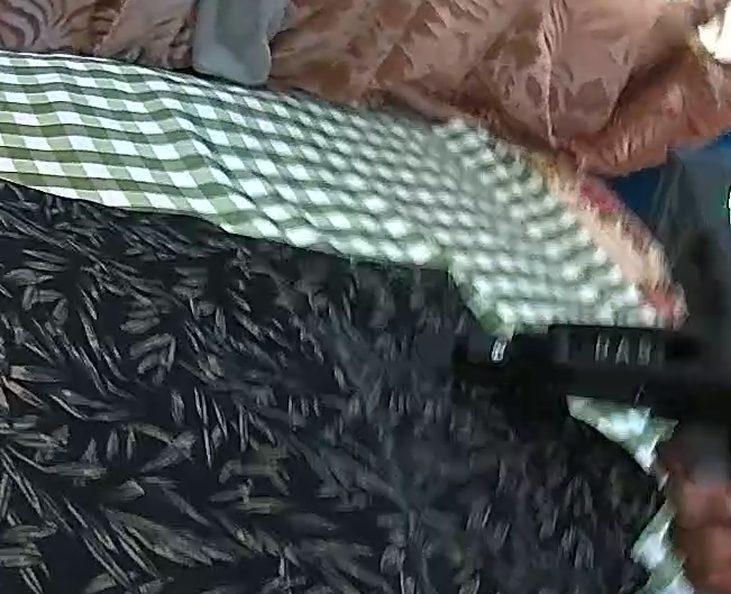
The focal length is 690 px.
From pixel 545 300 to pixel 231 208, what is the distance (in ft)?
0.956

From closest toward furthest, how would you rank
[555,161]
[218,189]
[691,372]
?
[691,372] → [218,189] → [555,161]

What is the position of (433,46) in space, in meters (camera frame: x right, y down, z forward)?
(0.074, -0.250, 0.658)

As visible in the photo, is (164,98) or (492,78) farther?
(492,78)

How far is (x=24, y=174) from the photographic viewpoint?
33.2 centimetres

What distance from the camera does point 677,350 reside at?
232 millimetres

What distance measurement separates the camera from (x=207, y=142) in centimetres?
46.5

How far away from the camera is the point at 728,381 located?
0.730ft

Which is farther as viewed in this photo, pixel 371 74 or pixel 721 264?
pixel 371 74

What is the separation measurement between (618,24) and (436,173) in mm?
357

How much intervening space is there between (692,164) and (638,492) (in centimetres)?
13.5

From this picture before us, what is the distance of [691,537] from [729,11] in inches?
33.56

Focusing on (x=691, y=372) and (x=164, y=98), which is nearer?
(x=691, y=372)

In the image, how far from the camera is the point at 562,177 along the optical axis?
87.1 centimetres

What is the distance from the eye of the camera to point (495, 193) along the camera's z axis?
0.721 meters

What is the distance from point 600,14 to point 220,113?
519 millimetres

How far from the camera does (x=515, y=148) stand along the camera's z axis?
867mm

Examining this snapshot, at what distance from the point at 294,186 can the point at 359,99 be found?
23.0cm

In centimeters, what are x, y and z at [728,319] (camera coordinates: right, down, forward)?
(13.6, 0.1, 23.5)

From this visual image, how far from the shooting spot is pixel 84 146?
38.3 cm

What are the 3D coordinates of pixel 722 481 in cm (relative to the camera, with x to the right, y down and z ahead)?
(14.0, 6.1, 23.6)

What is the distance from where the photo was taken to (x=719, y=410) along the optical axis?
0.758 ft

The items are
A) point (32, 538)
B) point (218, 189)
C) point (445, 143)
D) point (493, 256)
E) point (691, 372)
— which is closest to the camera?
point (32, 538)
